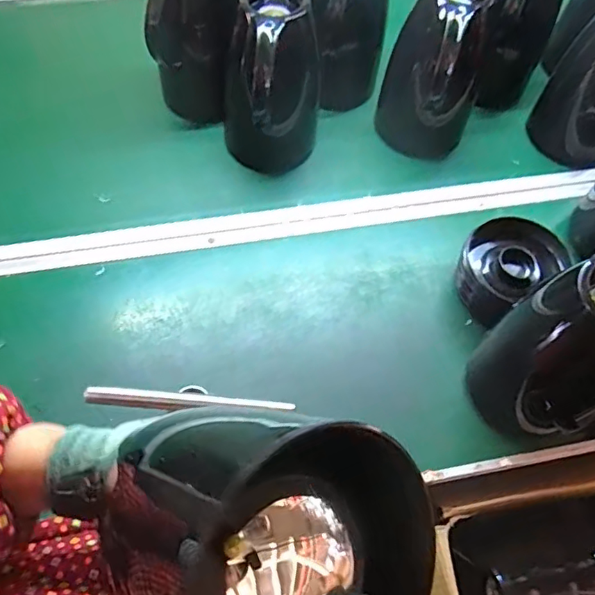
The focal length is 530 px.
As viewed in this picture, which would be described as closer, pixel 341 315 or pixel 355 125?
pixel 341 315

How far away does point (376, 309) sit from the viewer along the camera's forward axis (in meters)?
0.648

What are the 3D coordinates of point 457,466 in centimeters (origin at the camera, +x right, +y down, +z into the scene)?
(16.7, 17.9, 55.1)

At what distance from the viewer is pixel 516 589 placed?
54.8cm

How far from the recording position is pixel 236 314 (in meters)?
0.633

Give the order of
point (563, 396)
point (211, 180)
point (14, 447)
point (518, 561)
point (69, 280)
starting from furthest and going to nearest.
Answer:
point (211, 180) > point (69, 280) > point (518, 561) > point (563, 396) > point (14, 447)

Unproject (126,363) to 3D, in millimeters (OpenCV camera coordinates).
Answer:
(-192, 76, 588)

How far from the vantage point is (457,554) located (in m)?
0.578

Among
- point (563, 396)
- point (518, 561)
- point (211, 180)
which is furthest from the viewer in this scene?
point (211, 180)

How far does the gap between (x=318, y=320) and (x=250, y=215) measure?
0.175m

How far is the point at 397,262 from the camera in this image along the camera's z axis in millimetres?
682

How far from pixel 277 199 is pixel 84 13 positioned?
19.94 inches

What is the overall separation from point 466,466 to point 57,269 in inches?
20.71

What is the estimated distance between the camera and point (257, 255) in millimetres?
684

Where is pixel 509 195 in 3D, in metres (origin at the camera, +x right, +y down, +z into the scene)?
(0.291, -0.137, 0.760)

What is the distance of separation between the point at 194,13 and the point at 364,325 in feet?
1.461

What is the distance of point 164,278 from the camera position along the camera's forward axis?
2.127ft

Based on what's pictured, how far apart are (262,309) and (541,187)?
0.434m

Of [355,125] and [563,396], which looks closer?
[563,396]

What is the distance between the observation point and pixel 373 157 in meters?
0.769

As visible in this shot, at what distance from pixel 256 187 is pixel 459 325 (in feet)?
1.056

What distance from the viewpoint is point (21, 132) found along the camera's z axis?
80.1cm
